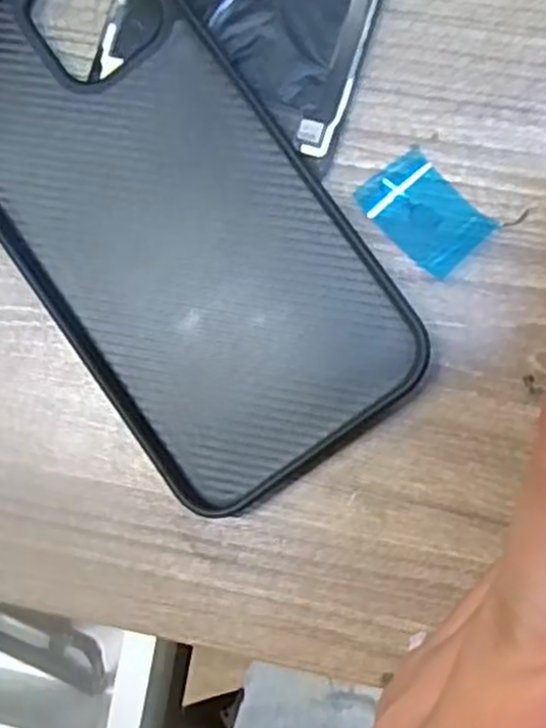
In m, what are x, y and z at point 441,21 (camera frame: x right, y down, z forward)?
(0.048, -0.096, 0.227)

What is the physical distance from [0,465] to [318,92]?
14.2 centimetres

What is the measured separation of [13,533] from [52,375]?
0.048 metres

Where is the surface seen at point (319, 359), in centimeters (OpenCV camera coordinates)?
(1.3, -0.1, 22.3)

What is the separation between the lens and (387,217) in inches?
8.79

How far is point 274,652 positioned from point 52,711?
0.305 meters

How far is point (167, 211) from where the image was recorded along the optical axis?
229 millimetres

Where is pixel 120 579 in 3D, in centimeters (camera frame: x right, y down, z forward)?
(-4.4, 6.2, 22.3)

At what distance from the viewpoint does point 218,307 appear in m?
0.227

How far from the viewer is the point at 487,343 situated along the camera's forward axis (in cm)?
21.7

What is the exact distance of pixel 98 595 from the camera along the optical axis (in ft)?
0.737

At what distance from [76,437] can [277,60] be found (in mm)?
122

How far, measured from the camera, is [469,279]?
219 mm

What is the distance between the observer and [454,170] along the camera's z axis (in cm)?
22.3

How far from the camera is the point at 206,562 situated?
22.1cm

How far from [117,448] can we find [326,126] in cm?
11.0

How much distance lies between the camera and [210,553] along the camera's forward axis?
22.2 cm

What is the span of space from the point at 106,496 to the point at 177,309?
0.058 metres
